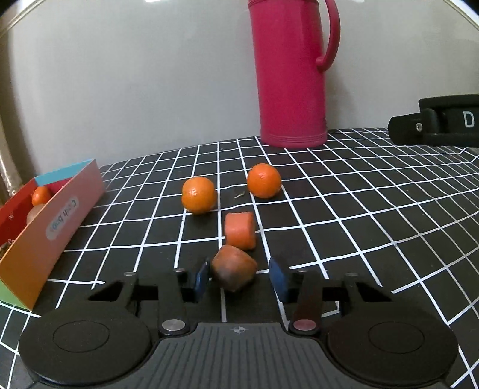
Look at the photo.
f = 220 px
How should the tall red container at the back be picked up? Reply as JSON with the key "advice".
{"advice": "Hold it firmly by its side handle and keep it upright in case there is something inside."}

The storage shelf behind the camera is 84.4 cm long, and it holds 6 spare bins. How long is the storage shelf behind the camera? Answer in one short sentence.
The storage shelf is 84.4 cm long.

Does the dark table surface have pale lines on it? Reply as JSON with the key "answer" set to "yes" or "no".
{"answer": "yes"}

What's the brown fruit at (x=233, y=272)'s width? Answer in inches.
about 1.2 in

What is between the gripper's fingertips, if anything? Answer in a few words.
A small round orange-brown item

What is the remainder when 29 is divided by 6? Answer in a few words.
The remainder is 5

